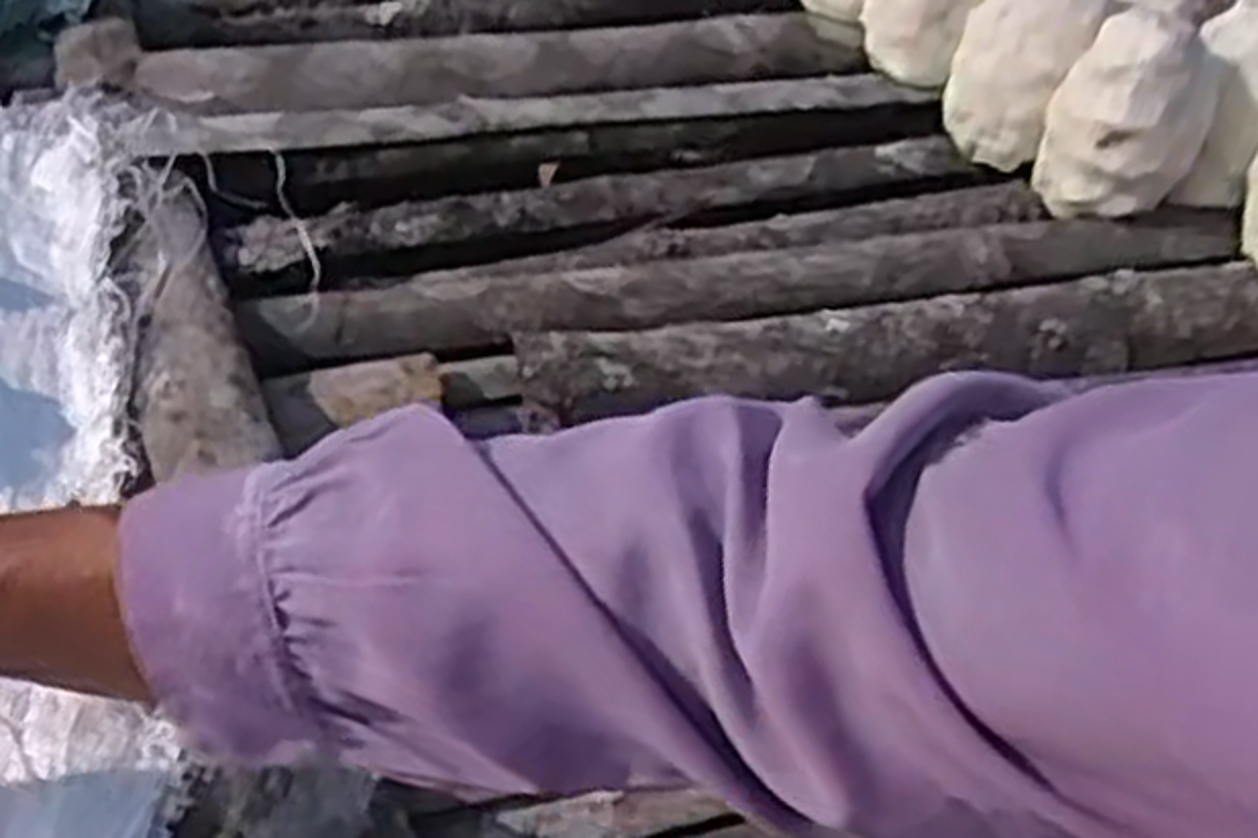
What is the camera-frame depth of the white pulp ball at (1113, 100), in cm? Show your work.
Opposite edges: (1125, 9), (1124, 217)
True size across the line of sight ~ 11.2 cm
Size in pixels = sqrt((1125 - 1124)**2 + (217 - 9)**2) = 208 px
Focal length ~ 1530 px
Distance = focal length * true size / size in pixels = 1530 * 11.2 / 208 = 82.4 cm
